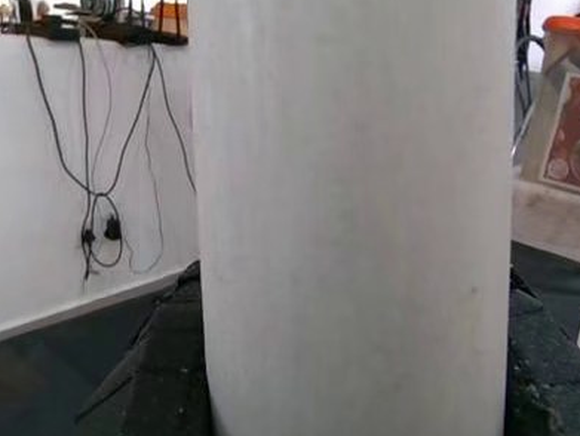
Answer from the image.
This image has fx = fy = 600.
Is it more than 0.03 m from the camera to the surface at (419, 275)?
yes
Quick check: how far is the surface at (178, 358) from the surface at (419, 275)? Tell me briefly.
Looks like 0.030 m.
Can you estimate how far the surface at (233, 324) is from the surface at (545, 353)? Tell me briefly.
~0.036 m
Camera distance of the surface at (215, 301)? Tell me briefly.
0.063 m, roughly.
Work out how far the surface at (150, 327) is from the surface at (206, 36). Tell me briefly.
It comes to 0.037 m.
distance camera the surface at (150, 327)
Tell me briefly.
That's 0.075 m.
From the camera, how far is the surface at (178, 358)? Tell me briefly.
That's 0.070 m.
